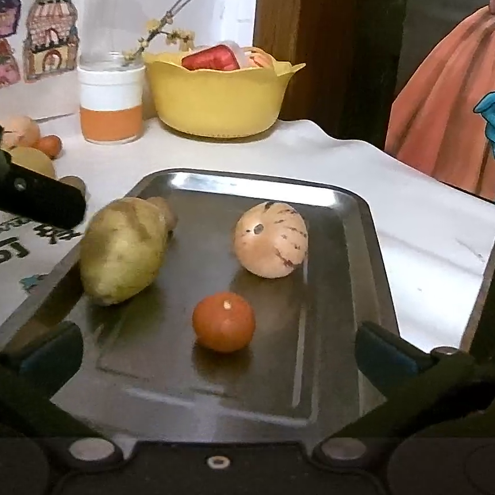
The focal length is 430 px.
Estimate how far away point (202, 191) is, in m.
0.41
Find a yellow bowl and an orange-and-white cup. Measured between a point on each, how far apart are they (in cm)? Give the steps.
Yellow bowl: at (218, 104), depth ≈ 50.3 cm
Orange-and-white cup: at (110, 84), depth ≈ 47.5 cm
Gap across the image ≈ 12.9 cm
Depth gap = 50.3 - 47.5 = 2.8 cm
Distance = sqrt(gap across the image^2 + depth gap^2) = sqrt(12.9^2 + 2.8^2) = 13.2 cm
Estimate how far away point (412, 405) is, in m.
0.07
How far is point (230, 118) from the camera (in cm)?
52.1
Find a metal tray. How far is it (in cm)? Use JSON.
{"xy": [145, 382], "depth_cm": 20.1}
